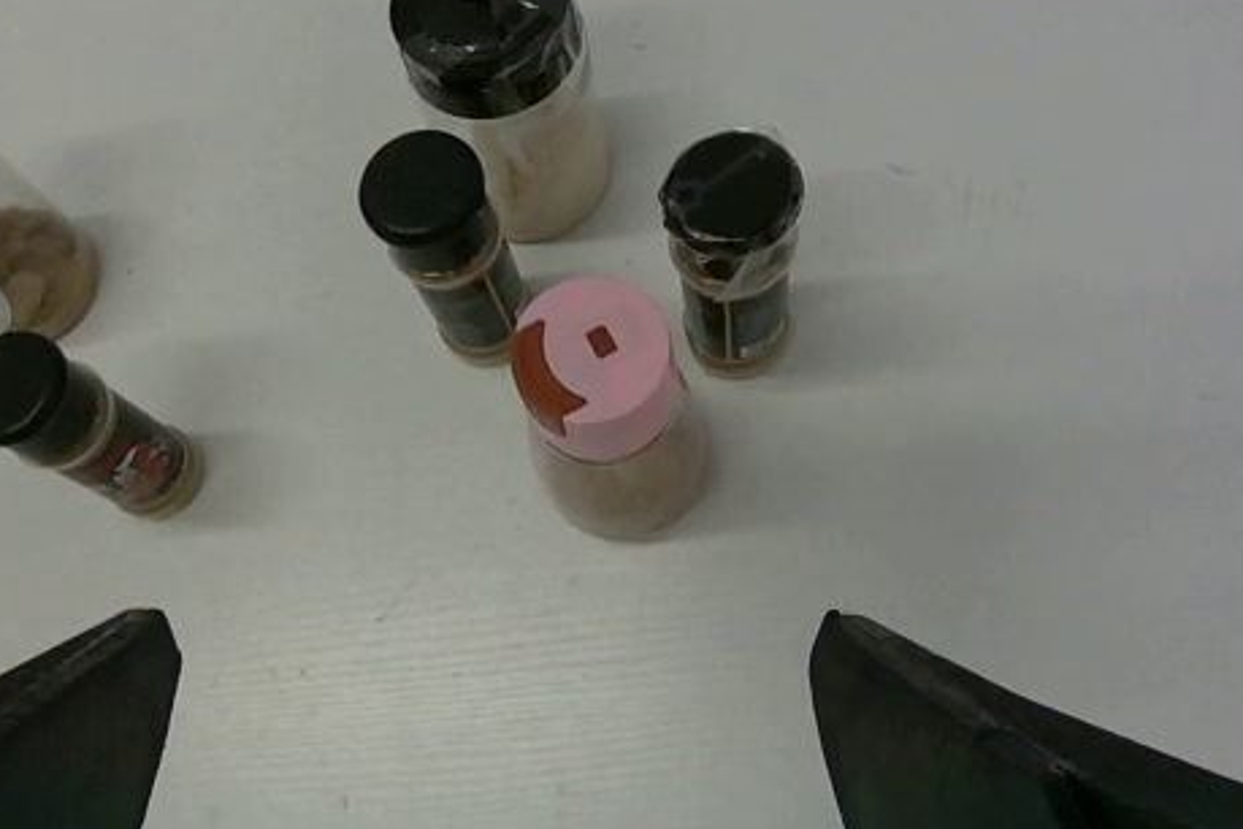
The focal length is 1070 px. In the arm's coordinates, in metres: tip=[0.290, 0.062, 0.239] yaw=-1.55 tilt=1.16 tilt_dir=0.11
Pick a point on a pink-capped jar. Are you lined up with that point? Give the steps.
Pink-capped jar: pixel (618, 426)
Spot straight below the gripper: (639, 742)
Offset right in the image ≈ 0.007 m
Offset up in the image ≈ 0.082 m
Image right, in the arm's axes = (cos(yaw), sin(yaw)) = (cos(-1.55), sin(-1.55)) = (0.021, -1.000)
Image up, in the arm's axes = (-sin(yaw), cos(yaw)) = (1.000, 0.021)
Move = offset right × image right + offset up × image up = 0.007 × (0.021, -1.000) + 0.082 × (1.000, 0.021) = (0.082, -0.005) m
Goal = tip + move = (0.290, 0.062) + (0.082, -0.005) = (0.372, 0.057) m
Length of the move = √(0.082² + (-0.005)²) = 0.082 m
Lined up (within 0.02 m)? 0.082 ≥ 0.02, so no
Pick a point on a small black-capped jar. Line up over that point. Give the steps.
Small black-capped jar: pixel (421, 196)
Spot straight below the gripper: (639, 742)
Offset right in the image ≈ -0.051 m
Offset up in the image ≈ 0.160 m
Image right, in the arm's axes = (cos(yaw), sin(yaw)) = (cos(-1.55), sin(-1.55)) = (0.021, -1.000)
Image up, in the arm's axes = (-sin(yaw), cos(yaw)) = (1.000, 0.021)
Move = offset right × image right + offset up × image up = -0.051 × (0.021, -1.000) + 0.160 × (1.000, 0.021) = (0.159, 0.054) m
Goal = tip + move = (0.290, 0.062) + (0.159, 0.054) = (0.449, 0.116) m
Length of the move = √(0.159² + 0.054²) = 0.168 m
Lined up already (within 0.02 m)? 0.168 ≥ 0.02, so no
